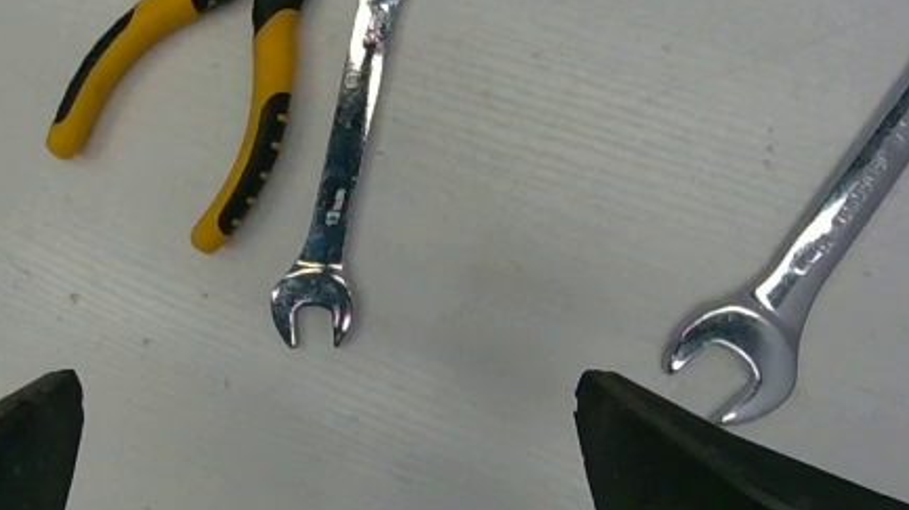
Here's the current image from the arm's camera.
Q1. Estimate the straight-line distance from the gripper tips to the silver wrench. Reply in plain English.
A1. It measures 14.6 centimeters.

